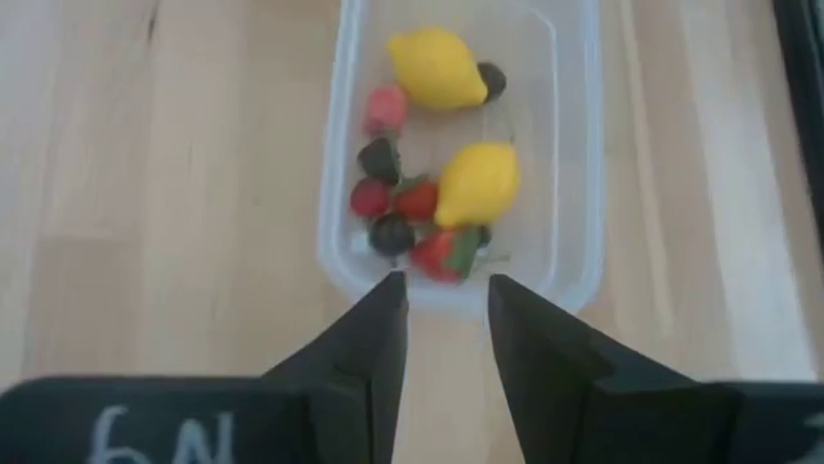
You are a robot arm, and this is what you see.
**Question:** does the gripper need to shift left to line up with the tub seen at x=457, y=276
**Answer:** No.

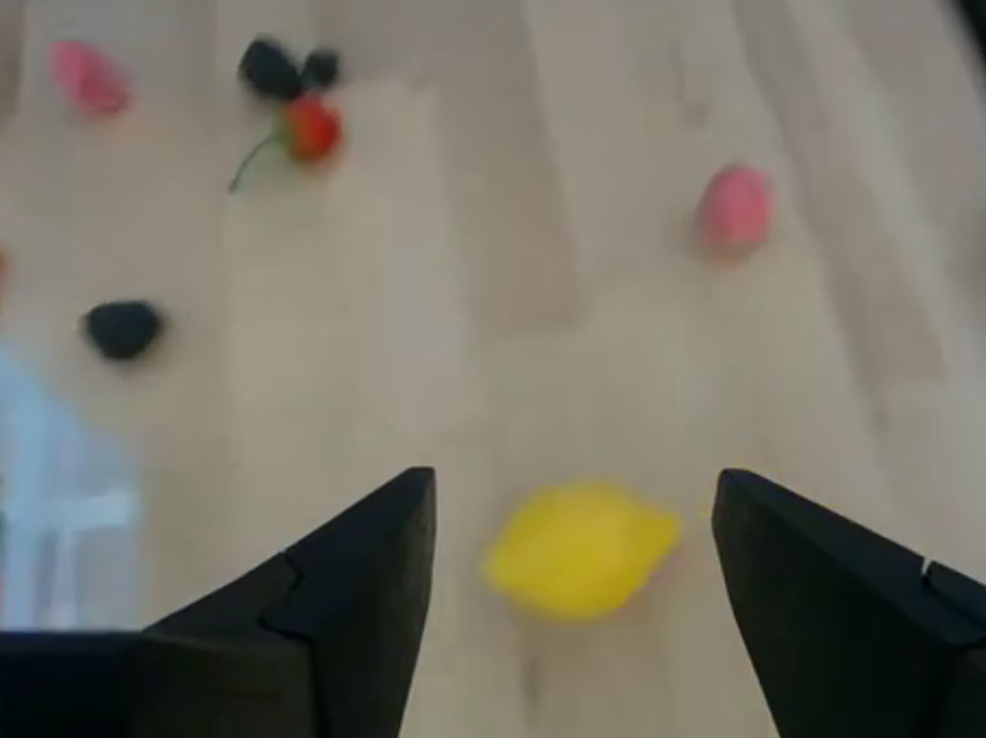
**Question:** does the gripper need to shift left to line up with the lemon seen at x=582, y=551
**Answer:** No.

